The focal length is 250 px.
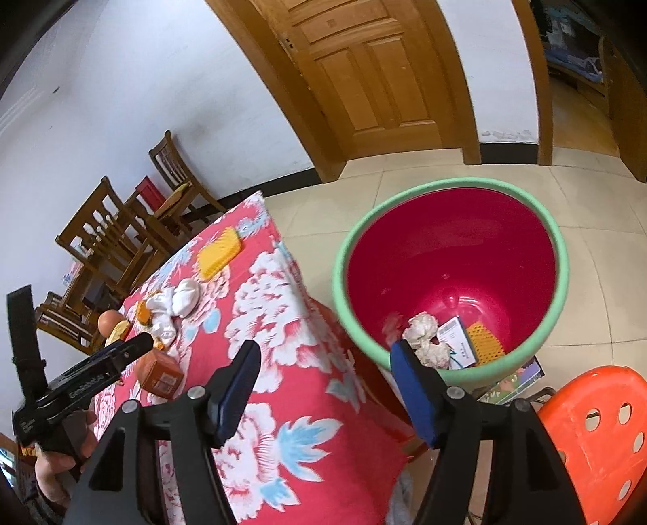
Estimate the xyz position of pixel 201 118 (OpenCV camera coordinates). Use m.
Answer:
(-0.826, -1.096, 1.266)

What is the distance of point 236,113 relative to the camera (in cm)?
120.7

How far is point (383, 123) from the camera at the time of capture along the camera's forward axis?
1242 mm

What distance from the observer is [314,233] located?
125.1cm

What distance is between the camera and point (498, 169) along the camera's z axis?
934mm

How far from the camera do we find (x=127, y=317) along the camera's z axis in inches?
17.84

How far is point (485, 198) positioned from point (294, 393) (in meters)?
0.297

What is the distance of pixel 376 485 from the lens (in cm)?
13.1

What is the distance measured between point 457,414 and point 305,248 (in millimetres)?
1182

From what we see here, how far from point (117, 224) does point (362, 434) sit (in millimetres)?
1358

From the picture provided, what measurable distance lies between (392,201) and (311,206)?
1.184 m

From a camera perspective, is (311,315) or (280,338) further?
(311,315)

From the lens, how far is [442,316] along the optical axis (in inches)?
16.42

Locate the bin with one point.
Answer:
(560, 259)

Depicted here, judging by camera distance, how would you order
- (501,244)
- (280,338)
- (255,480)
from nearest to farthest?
(255,480) → (280,338) → (501,244)

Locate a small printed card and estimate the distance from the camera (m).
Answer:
(455, 335), 0.362 m

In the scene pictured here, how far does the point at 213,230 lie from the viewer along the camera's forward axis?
18.22 inches

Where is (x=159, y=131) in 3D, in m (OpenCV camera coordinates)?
(-1.311, -1.192, 1.377)

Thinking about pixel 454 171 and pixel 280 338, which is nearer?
pixel 280 338
